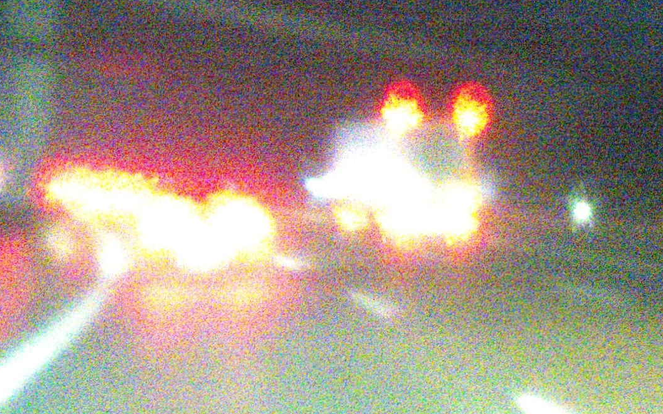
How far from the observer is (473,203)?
221ft

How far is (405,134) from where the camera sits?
2641 inches

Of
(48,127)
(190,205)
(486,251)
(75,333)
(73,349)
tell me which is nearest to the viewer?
(73,349)

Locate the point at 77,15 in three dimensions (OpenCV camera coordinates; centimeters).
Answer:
(-671, -502, 5628)

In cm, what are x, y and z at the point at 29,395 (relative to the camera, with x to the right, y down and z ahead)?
(-245, 152, 1728)

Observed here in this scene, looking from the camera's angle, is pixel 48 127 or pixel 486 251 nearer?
pixel 48 127

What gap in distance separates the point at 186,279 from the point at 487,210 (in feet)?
107

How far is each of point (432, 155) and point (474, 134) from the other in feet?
4.80

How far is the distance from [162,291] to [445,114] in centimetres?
3267

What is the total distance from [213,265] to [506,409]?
65.0 ft

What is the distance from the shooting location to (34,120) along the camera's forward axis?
184 feet

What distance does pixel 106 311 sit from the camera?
93.4 feet

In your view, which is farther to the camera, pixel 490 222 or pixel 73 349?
pixel 490 222

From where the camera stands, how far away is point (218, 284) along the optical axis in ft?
116

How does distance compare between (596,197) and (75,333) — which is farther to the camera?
(596,197)

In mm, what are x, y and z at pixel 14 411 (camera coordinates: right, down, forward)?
(-2283, 1462, 15299)

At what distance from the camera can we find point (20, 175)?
56.4m

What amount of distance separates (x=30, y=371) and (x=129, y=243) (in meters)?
16.5

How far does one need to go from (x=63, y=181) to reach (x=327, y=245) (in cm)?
2226

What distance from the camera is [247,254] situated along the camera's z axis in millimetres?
35389

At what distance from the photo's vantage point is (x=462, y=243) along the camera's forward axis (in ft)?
220

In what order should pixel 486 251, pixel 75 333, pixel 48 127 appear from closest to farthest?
pixel 75 333
pixel 48 127
pixel 486 251

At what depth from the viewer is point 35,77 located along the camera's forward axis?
56324mm
